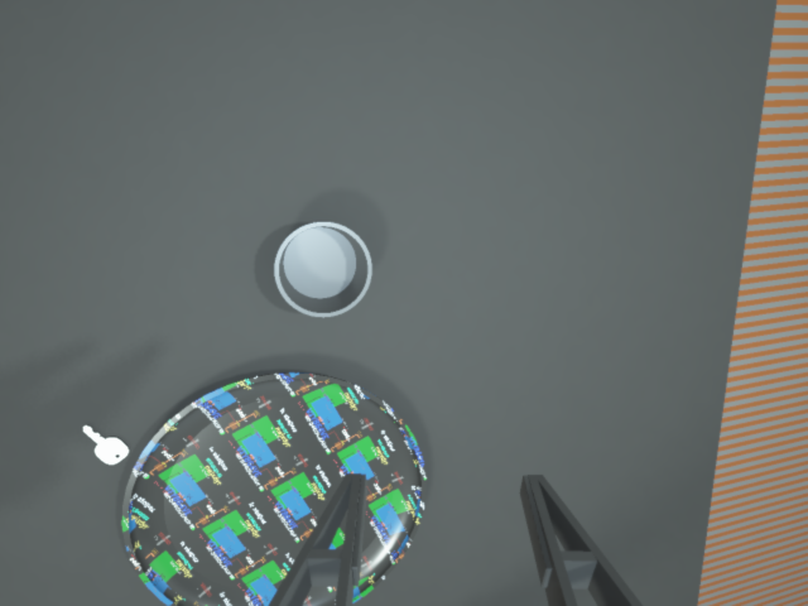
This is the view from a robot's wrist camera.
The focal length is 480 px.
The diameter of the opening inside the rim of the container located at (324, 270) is 70 millimeters.
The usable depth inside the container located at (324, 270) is 34 millimeters.
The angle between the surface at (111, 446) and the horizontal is 1 degree.
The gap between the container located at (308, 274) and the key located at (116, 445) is 190 millimeters.
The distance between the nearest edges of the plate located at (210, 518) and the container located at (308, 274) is 57 millimeters.
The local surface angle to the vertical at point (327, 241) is 90 degrees.
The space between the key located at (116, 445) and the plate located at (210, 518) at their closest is 17 millimeters.
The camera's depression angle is 69 degrees.
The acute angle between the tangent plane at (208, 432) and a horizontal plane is 2 degrees.
